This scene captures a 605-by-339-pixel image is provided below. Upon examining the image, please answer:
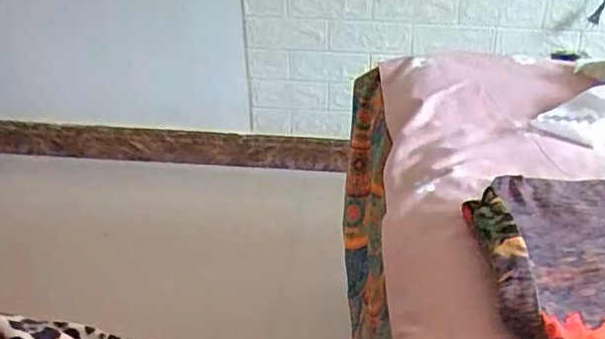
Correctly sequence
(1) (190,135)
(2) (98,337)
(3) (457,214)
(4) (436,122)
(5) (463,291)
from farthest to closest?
(1) (190,135) → (4) (436,122) → (3) (457,214) → (5) (463,291) → (2) (98,337)

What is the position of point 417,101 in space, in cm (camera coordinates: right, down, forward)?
(16.1, -9.3, 84.7)

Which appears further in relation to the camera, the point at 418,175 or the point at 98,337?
the point at 418,175

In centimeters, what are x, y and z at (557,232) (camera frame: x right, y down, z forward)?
(24.7, 6.0, 56.4)

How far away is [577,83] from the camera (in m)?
0.875

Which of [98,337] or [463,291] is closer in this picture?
[98,337]

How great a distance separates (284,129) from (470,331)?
118.8cm

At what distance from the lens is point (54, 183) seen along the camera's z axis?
167.5 cm

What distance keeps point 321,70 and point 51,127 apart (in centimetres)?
74.7

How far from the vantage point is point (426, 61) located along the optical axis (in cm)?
97.8

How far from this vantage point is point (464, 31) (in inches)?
60.19

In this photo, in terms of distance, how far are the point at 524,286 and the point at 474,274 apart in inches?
2.60

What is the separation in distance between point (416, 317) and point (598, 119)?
1.419 feet

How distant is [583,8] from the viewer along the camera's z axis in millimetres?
1524

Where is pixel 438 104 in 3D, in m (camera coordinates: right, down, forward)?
(0.192, -0.090, 0.851)

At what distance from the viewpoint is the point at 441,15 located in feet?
4.942

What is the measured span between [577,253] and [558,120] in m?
0.310

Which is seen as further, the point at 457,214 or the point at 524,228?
the point at 457,214

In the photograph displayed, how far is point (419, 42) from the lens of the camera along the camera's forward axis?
160.3 centimetres

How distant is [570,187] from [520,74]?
36.7cm

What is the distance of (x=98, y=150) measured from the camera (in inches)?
67.41

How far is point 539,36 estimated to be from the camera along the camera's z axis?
156.6 cm

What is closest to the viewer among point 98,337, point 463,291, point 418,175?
point 98,337
